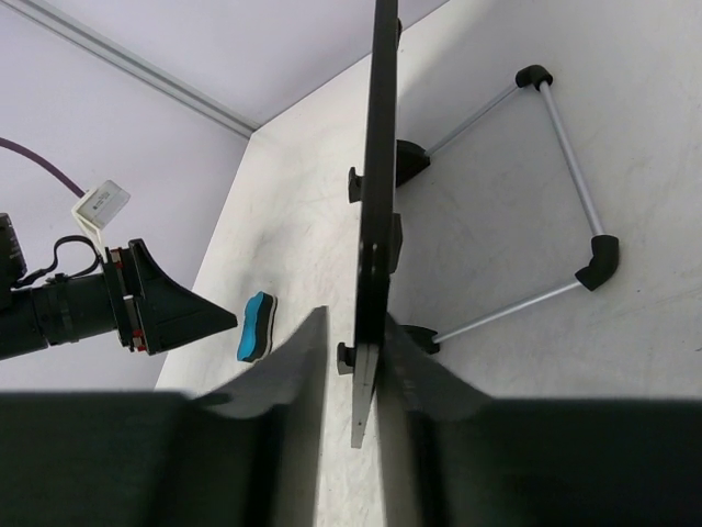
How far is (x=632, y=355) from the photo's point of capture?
0.567ft

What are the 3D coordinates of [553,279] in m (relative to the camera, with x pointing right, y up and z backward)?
(0.101, -0.005, -0.213)

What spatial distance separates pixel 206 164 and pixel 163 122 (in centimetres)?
10.2

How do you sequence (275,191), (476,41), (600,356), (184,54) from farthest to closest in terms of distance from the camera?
(184,54) → (275,191) → (476,41) → (600,356)

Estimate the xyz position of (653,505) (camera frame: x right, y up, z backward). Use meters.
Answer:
(0.020, -0.016, -0.029)

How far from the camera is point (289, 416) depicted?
0.203 ft

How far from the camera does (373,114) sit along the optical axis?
3.70 inches

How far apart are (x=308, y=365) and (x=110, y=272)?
13.41 inches

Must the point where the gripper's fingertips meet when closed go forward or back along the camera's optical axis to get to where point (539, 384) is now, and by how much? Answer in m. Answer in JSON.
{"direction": "forward", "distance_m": 0.050}

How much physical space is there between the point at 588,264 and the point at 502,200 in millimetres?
74

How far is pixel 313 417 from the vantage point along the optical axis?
93 mm

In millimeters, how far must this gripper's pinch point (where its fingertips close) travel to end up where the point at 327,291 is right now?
241

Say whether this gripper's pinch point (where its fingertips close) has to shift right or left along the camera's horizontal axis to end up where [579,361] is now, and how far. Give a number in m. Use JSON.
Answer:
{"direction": "right", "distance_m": 0.102}

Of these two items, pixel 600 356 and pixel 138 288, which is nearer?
pixel 600 356

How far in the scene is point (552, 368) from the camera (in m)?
0.197

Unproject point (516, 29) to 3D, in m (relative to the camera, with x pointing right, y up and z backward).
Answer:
(0.120, 0.176, -0.310)

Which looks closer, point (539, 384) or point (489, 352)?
point (539, 384)

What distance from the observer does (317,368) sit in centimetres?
10.0

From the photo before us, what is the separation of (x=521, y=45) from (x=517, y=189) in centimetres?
12.1

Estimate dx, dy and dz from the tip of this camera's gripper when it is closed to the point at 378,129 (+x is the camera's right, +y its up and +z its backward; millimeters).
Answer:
(7, 48, 57)

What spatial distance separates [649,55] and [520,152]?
7.6 centimetres

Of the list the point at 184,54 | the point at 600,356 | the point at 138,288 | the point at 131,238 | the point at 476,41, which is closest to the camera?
the point at 600,356

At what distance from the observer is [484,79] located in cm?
31.8

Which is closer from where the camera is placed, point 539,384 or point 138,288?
point 539,384

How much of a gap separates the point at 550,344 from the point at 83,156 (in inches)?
30.79

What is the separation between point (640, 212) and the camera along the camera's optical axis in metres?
0.192

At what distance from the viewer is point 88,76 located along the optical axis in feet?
2.340
